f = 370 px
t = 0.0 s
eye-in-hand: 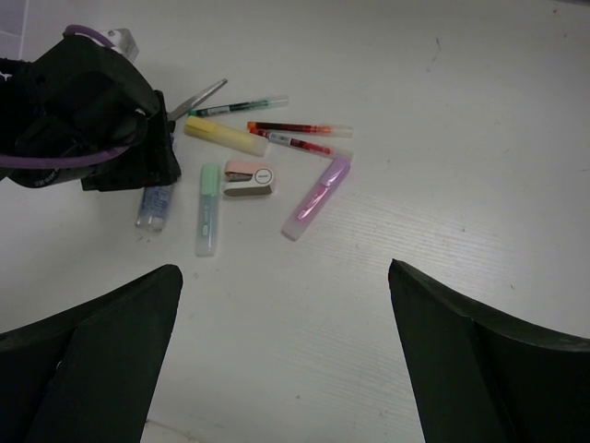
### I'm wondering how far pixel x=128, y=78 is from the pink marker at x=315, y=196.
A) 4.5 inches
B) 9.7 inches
B

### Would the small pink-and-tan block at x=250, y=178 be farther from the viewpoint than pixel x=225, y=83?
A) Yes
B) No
B

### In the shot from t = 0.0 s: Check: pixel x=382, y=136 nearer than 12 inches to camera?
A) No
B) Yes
A

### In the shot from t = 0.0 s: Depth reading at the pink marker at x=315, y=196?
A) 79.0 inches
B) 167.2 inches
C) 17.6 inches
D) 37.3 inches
C

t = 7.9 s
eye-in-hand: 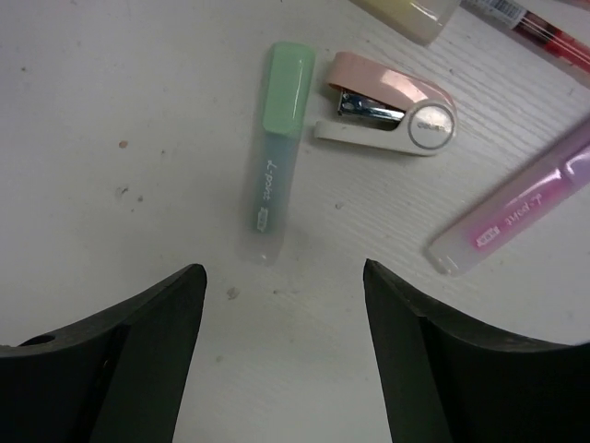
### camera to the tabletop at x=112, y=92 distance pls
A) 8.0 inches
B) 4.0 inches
A

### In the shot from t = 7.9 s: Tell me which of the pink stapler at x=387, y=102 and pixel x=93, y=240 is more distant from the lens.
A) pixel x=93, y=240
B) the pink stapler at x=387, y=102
A

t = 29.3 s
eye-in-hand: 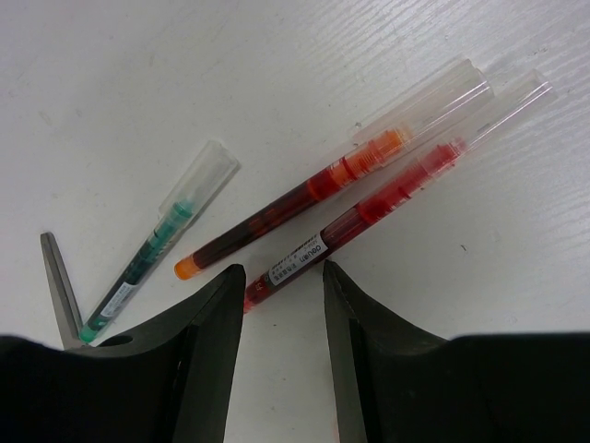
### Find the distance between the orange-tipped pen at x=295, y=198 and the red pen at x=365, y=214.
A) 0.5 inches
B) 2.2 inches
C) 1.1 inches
C

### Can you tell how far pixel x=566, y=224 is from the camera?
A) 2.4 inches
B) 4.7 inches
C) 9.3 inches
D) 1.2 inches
B

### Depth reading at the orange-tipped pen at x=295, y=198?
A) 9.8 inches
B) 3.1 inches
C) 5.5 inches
C

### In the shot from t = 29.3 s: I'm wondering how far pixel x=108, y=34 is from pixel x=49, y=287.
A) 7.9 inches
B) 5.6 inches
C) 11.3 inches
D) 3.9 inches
B

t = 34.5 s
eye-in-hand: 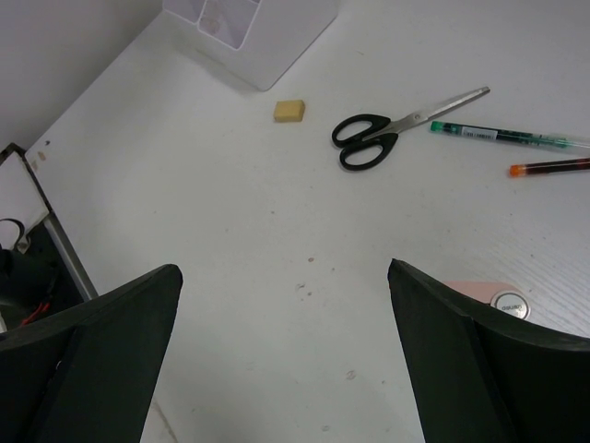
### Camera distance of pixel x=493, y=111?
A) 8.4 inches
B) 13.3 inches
B

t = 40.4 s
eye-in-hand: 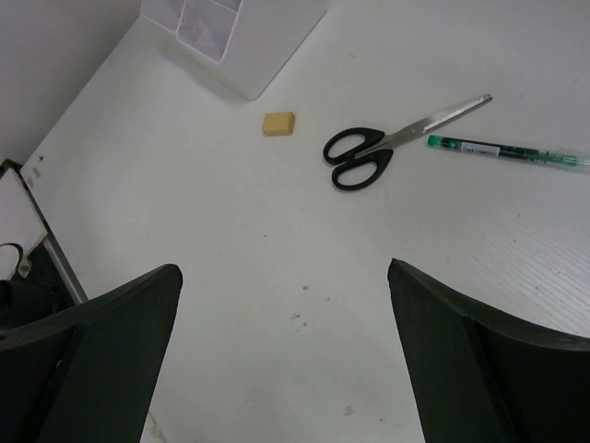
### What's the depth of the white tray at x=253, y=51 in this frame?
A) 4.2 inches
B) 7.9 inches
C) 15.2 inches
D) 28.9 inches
C

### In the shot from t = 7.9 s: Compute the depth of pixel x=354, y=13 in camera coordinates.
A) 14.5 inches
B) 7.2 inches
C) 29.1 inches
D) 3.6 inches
B

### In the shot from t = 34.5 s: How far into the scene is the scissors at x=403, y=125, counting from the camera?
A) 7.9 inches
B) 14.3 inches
B

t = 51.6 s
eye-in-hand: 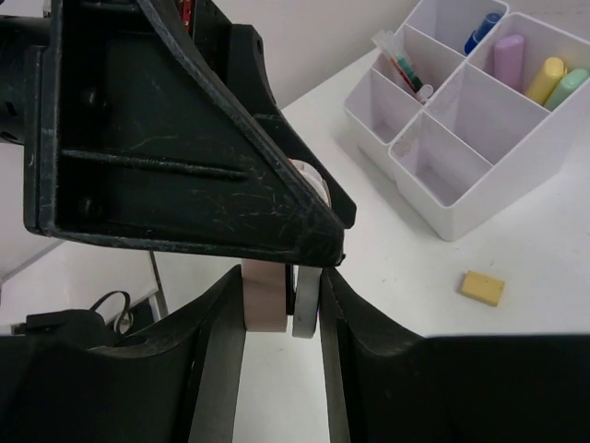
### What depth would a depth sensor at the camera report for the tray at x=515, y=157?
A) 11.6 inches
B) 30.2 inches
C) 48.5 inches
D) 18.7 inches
A

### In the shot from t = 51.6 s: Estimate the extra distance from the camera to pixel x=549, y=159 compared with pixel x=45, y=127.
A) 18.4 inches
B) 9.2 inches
B

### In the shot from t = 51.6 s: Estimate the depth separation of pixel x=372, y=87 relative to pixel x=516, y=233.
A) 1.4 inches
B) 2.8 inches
B

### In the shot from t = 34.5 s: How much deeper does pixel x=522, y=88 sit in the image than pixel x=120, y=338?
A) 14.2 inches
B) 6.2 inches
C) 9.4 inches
C

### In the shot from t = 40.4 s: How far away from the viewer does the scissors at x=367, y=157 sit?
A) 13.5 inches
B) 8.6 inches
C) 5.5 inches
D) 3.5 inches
A

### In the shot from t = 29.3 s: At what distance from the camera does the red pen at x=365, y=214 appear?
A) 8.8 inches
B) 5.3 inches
B

